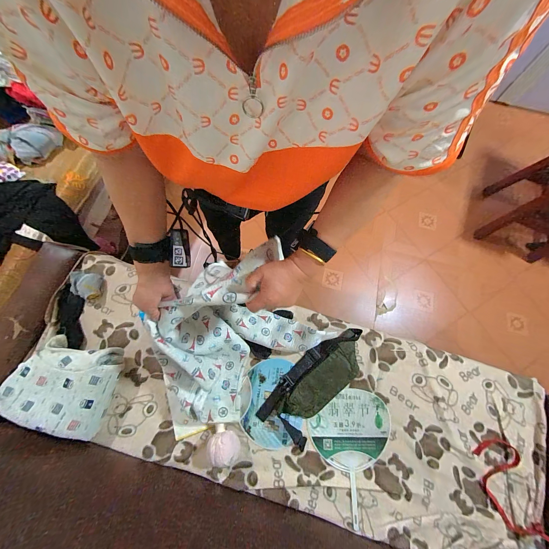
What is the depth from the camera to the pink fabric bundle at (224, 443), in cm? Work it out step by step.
Edge pixels: (222, 424), (222, 468)
Actual size across the line of sight ≈ 11.6 cm
Size in the image = 468 - 424 = 44 px
Focal length ≈ 230 px
Distance from the camera = focal length × actual size / size in the image = 230 × 11.6 / 44 = 60.6 cm
